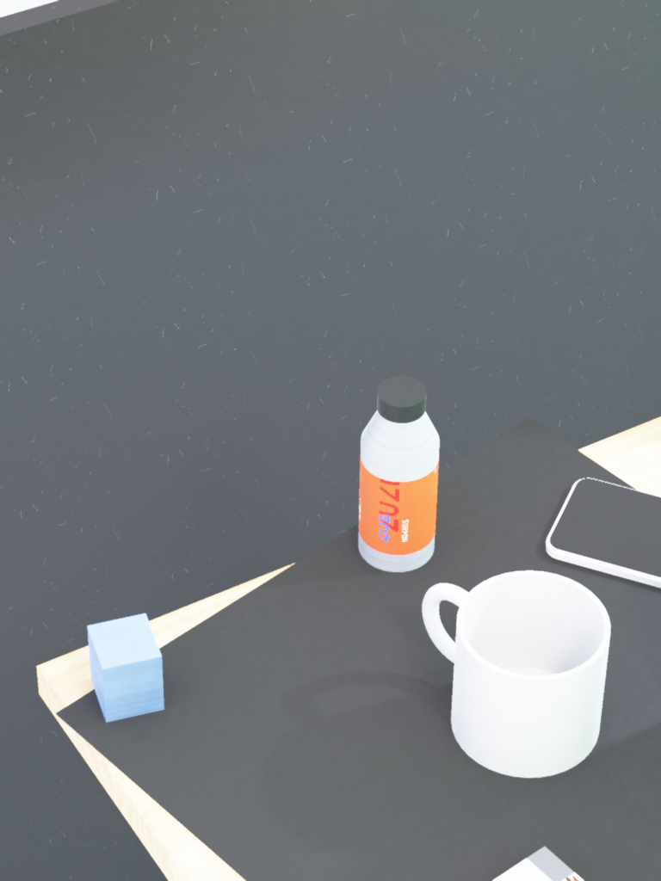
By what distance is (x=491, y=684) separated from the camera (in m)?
1.513

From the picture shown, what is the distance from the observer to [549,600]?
61.96 inches

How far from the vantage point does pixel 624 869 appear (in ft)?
4.926

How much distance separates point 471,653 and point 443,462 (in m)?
0.689

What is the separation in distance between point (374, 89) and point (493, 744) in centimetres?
56.7

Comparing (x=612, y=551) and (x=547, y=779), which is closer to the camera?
(x=547, y=779)

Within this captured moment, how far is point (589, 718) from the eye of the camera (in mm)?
1542

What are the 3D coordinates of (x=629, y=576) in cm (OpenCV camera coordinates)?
(18.9, 8.6, 167.6)

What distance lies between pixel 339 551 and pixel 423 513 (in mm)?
71

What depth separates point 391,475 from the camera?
1.629 metres

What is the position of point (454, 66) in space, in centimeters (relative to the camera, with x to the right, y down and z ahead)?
(9.0, -27.3, 193.5)

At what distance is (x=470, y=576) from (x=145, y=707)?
0.233 meters

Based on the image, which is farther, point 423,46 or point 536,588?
point 423,46

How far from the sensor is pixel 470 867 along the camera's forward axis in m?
1.501

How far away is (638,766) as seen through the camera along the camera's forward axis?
5.120 feet

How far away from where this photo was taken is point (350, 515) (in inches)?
85.52

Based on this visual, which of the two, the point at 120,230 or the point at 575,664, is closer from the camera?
the point at 575,664
